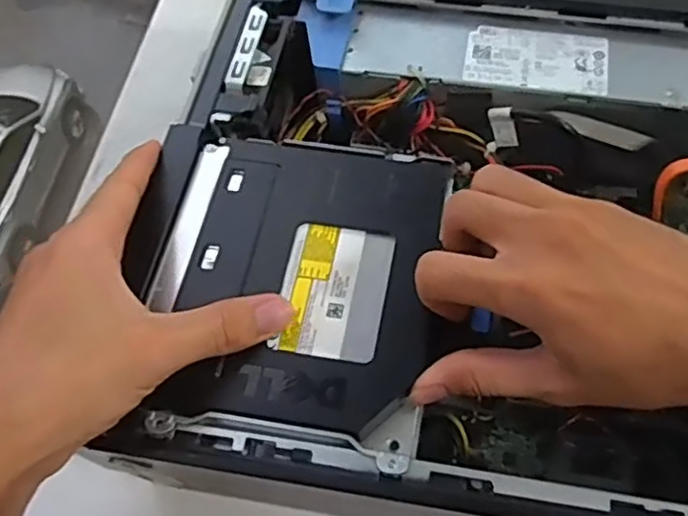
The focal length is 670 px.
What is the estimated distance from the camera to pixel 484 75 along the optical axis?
362 mm

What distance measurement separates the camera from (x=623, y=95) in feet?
1.139

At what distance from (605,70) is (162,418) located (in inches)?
11.23

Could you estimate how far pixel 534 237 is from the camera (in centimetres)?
24.5

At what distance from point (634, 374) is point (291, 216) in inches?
6.57

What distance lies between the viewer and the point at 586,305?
0.233 meters

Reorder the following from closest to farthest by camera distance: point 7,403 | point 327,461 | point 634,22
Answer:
1. point 7,403
2. point 327,461
3. point 634,22

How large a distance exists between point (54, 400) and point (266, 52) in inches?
8.62

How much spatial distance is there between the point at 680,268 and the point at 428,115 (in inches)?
6.94

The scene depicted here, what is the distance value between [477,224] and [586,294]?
0.054 meters

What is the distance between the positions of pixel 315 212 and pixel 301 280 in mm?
35

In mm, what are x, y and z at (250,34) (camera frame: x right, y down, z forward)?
(-51, -124, 373)

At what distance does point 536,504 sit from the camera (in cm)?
25.4

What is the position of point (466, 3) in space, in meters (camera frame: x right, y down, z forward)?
(0.071, -0.147, 0.379)

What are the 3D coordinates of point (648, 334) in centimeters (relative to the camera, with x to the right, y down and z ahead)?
(10.9, 2.7, 23.2)

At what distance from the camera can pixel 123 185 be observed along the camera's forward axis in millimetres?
299

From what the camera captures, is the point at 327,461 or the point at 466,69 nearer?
the point at 327,461

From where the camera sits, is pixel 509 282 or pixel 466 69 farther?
pixel 466 69

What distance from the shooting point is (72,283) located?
0.841ft

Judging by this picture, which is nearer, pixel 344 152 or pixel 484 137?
pixel 344 152

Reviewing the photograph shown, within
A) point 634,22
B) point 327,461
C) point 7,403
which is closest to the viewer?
point 7,403

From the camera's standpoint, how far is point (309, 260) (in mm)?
310

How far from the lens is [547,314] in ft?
0.778
